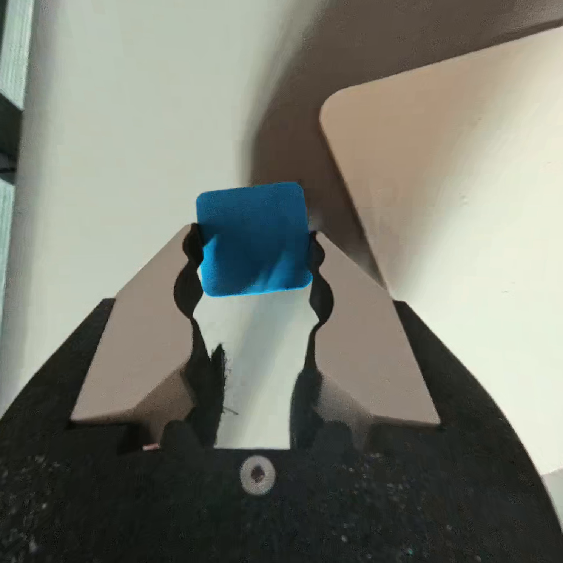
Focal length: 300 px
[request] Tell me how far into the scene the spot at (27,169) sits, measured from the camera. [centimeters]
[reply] Somewhere near 17.4 cm.
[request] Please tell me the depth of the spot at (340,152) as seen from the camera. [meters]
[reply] 0.186 m or so.
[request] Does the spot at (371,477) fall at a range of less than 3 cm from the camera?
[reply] Nope.
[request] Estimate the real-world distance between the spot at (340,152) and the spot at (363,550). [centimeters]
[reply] Best guess: 18.4 cm.
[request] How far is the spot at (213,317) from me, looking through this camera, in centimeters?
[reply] The spot at (213,317) sits about 16.8 cm away.
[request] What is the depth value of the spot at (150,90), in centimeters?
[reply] I'd say 18.7 cm.
